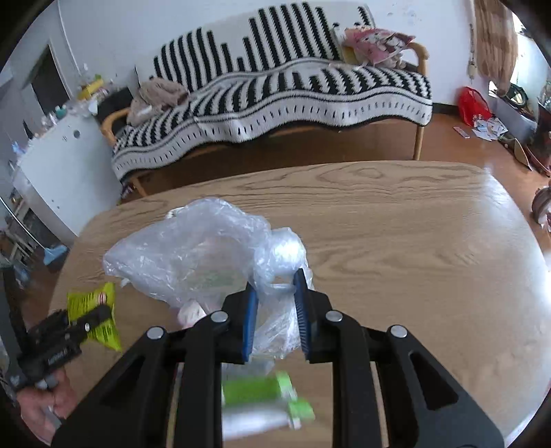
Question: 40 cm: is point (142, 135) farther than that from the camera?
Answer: Yes.

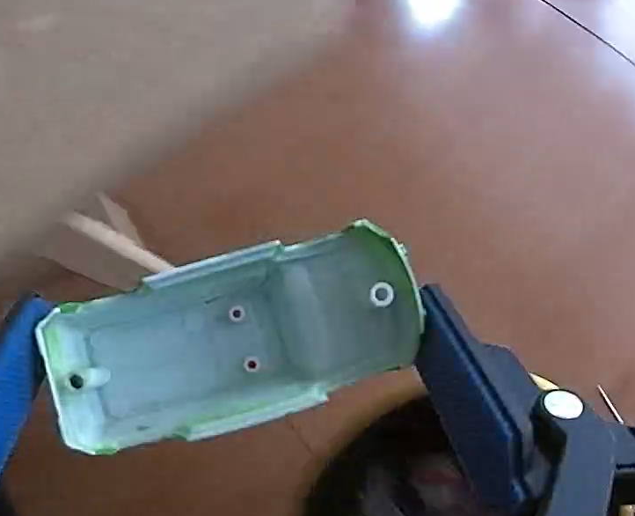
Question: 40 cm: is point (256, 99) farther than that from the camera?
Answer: No.

